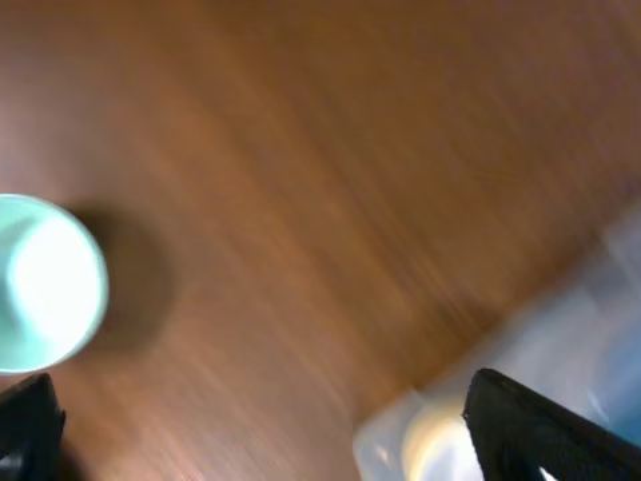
Query: Find the left/right offset of the green cup near [7, 269] relative to the tips of the gripper.
Result: left 19.7 cm
Query: Along the gripper's pointing direction, how far is the fingertip plane from the green cup near [7, 269]?
Result: 21.2 cm
